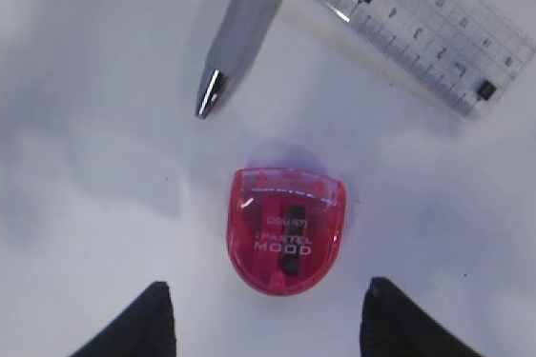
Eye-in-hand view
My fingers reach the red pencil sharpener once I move 1cm right, 1cm up and 3cm forward.
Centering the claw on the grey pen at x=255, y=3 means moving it 0cm left and 7cm up.
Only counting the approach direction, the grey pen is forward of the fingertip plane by 5cm.
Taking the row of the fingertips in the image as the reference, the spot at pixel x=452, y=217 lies above it.
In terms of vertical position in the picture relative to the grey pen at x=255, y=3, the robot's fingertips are further down.
